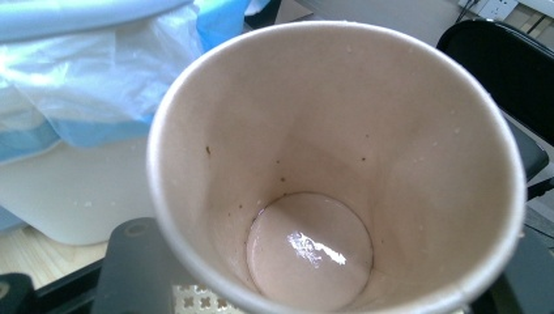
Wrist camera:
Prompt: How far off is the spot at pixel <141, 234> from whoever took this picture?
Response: 0.2 feet

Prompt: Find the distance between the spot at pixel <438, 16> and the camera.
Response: 4.4 feet

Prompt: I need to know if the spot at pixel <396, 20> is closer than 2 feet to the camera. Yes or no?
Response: No

